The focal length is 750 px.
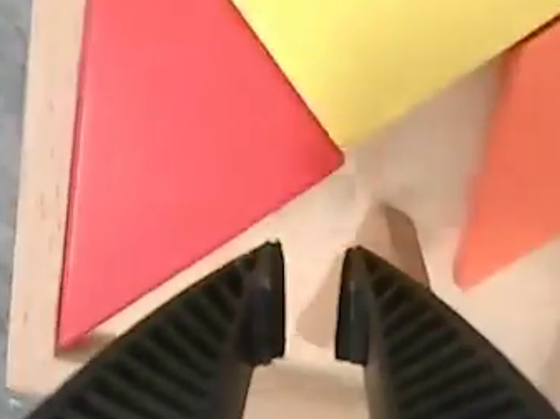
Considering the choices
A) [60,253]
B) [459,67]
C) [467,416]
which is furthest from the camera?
[60,253]

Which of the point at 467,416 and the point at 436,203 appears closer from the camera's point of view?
the point at 467,416

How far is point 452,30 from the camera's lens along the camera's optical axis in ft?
0.425

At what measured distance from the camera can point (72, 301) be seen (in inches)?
6.15

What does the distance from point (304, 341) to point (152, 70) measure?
6.6 cm

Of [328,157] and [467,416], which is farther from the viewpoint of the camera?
[328,157]

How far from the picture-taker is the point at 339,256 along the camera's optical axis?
15.5 centimetres

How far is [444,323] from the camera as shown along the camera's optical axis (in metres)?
0.107

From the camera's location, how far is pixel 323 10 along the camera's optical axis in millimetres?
128

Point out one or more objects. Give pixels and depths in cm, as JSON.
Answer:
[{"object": "red triangle", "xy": [170, 132], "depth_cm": 14.0}, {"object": "square wooden tray", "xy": [55, 82], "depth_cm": 13.9}]

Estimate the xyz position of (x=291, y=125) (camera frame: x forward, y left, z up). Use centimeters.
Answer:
(13.8, -0.2, 1.5)

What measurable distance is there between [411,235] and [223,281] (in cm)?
4.8

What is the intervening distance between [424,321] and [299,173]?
1.71 inches

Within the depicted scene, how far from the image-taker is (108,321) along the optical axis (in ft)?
0.528

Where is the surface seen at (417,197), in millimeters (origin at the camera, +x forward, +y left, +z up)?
(149, -27, 2)

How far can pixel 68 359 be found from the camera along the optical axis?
161 mm

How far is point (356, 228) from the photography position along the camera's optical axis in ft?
0.500
